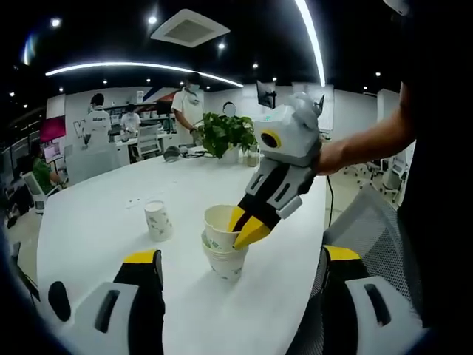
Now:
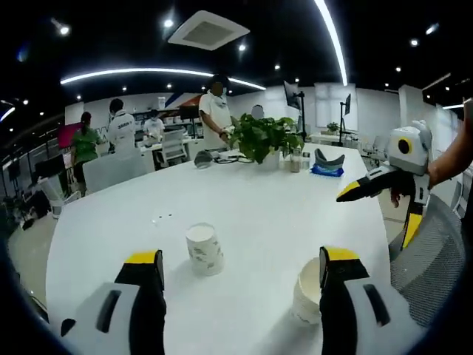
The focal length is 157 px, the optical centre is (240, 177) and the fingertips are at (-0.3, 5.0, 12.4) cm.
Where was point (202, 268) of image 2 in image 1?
[155, 234]
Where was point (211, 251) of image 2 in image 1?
[161, 220]
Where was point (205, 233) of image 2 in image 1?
[157, 206]
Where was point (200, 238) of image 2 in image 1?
[153, 209]
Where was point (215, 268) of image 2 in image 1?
[165, 235]
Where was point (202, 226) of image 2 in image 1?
[156, 202]
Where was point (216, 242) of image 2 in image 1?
[165, 213]
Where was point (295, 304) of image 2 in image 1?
[209, 257]
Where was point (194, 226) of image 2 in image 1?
[151, 202]
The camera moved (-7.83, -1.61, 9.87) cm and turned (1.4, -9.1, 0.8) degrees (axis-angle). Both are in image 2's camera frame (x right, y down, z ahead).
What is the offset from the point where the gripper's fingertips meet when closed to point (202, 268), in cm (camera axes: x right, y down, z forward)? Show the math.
Same point in image 1: (155, 234)
Lens distortion: noticeable, but triangulation still works here
Corrected for the turn = (155, 234) rotated by (-1.4, 9.1, -0.8) degrees = (185, 235)
Shift in y = 235 - 268 = -33 px
Pixels from centre = 235 - 177 = 58 px
Depth = (focal length × move down - pixels from centre × move ahead) / shift = (157 × (-1.61) - 58 × 9.87) / (-33) = (-252.77 - 572.46) / (-33) = -825.23 / (-33) = 25.0 cm
Right of the camera ≈ -7.1 cm
Down from the camera ≈ 17.1 cm
Offset = (right, down, depth) - fingertips = (-7.1, 17.1, 25.0) - (-0.3, 5.0, 12.4) = (-6.8, 12.1, 12.6) cm
Is that point where the fingertips would close? no
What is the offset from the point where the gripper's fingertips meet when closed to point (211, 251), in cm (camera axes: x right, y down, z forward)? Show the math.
Same point in image 1: (161, 220)
Lens distortion: noticeable, but triangulation still works here
Corrected for the turn = (161, 220) rotated by (-1.4, 9.1, -0.8) degrees = (190, 222)
Shift in y = 222 - 251 = -29 px
Pixels from centre = 222 - 177 = 45 px
Depth = (focal length × move down - pixels from centre × move ahead) / shift = (157 × (-1.61) - 45 × 9.87) / (-29) = (-252.77 - 444.15) / (-29) = -696.92 / (-29) = 24.0 cm
Right of the camera ≈ -4.8 cm
Down from the camera ≈ 12.6 cm
Offset = (right, down, depth) - fingertips = (-4.8, 12.6, 24.0) - (-0.3, 5.0, 12.4) = (-4.5, 7.6, 11.6) cm
Is that point where the fingertips would close? no
